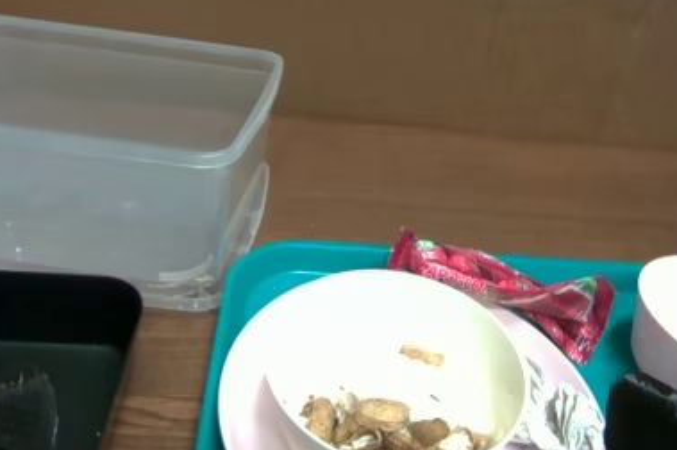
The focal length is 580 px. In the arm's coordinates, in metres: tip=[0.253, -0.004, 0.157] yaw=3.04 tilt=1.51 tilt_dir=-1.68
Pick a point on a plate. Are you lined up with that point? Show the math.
Plate: pixel (242, 422)
Spot straight below the gripper: below the image
Gap right in the image ~ -0.022 m
Gap up in the image ~ 0.109 m
Image right, in the arm's axes = (cos(yaw), sin(yaw)) = (cos(3.04), sin(3.04)) = (-0.995, 0.101)
Image up, in the arm's axes = (-sin(yaw), cos(yaw)) = (-0.101, -0.995)
Move = gap right * image right + gap up * image up = -0.022 * (-0.995, 0.101) + 0.109 * (-0.101, -0.995) = (0.011, -0.111) m
Goal = tip + move = (0.253, -0.004) + (0.011, -0.111) = (0.264, -0.115) m
Length of the move = sqrt(0.011**2 + (-0.111)**2) = 0.112 m
Lined up (within 0.02 m)? 0.112 >= 0.02, so no
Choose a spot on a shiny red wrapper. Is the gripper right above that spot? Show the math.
Shiny red wrapper: pixel (567, 306)
Spot straight below the gripper: below the image
Gap right in the image ~ 0.151 m
Gap up in the image ~ 0.188 m
Image right, in the arm's axes = (cos(yaw), sin(yaw)) = (cos(3.04), sin(3.04)) = (-0.995, 0.101)
Image up, in the arm's axes = (-sin(yaw), cos(yaw)) = (-0.101, -0.995)
Move = gap right * image right + gap up * image up = 0.151 * (-0.995, 0.101) + 0.188 * (-0.101, -0.995) = (-0.169, -0.172) m
Goal = tip + move = (0.253, -0.004) + (-0.169, -0.172) = (0.084, -0.176) m
Length of the move = sqrt((-0.169)**2 + (-0.172)**2) = 0.241 m
Lined up (within 0.02 m)? 0.241 >= 0.02, so no
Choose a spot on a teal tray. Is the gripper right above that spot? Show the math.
Teal tray: pixel (281, 266)
Spot straight below the gripper: below the image
Gap right in the image ~ -0.014 m
Gap up in the image ~ 0.239 m
Image right, in the arm's axes = (cos(yaw), sin(yaw)) = (cos(3.04), sin(3.04)) = (-0.995, 0.101)
Image up, in the arm's axes = (-sin(yaw), cos(yaw)) = (-0.101, -0.995)
Move = gap right * image right + gap up * image up = -0.014 * (-0.995, 0.101) + 0.239 * (-0.101, -0.995) = (-0.010, -0.239) m
Goal = tip + move = (0.253, -0.004) + (-0.010, -0.239) = (0.243, -0.243) m
Length of the move = sqrt((-0.010)**2 + (-0.239)**2) = 0.239 m
Lined up (within 0.02 m)? 0.239 >= 0.02, so no
